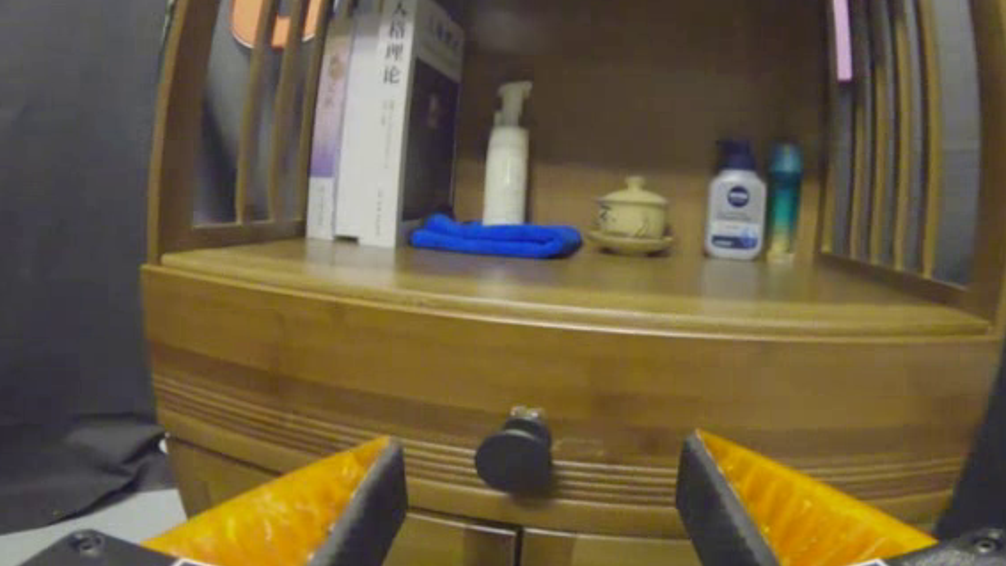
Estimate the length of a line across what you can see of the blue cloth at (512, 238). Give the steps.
True size ≈ 14.7 cm
Opposite edges: (416, 230), (579, 245)
Size in pixels = √((579 − 416)² + (245 − 230)²) = 164 px
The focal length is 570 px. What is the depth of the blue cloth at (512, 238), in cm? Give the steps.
Depth = focal length × true size ÷ size in pixels = 570 × 14.7 ÷ 164 = 51.1 cm
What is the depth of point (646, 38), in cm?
62.2
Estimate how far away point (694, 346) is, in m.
0.275
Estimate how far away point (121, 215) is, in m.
0.924
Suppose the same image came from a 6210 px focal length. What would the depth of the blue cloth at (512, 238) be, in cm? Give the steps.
Depth = focal length × true size ÷ size in pixels = 6210 × 14.7 ÷ 164 = 556.6 cm
